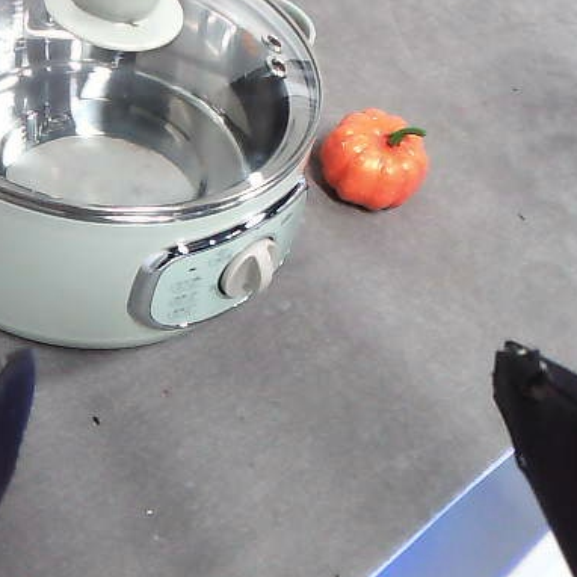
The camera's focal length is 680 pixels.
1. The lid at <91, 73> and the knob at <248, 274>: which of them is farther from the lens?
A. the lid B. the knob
A
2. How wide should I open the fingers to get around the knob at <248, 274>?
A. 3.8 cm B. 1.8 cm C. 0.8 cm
A
